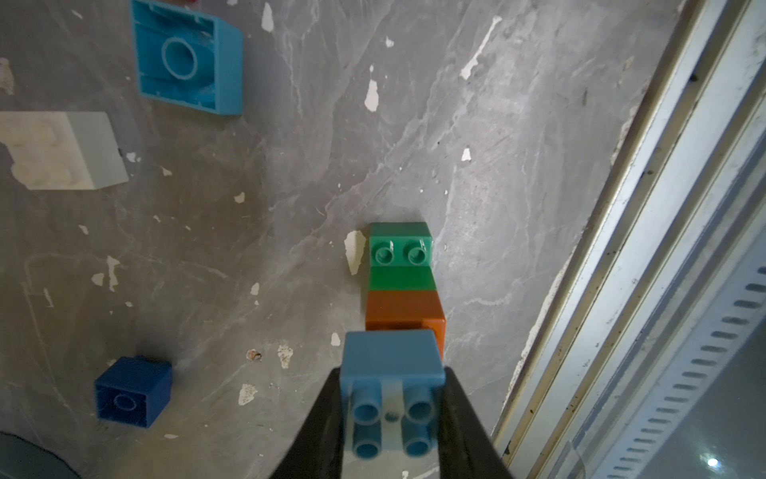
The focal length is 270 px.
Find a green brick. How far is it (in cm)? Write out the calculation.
Position in the image: (400, 242)
Opposite edges: (370, 244), (431, 244)
Span in pixels = 431 − 370 = 61 px
Physical span ≈ 3.0 cm
Depth = focal length × physical span ÷ span in pixels = 270 × 3.0 ÷ 61 = 13.3 cm
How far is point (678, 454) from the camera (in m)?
0.21
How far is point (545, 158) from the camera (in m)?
0.14
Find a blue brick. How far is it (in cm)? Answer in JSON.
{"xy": [134, 384], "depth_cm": 16.5}
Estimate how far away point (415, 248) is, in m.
0.13
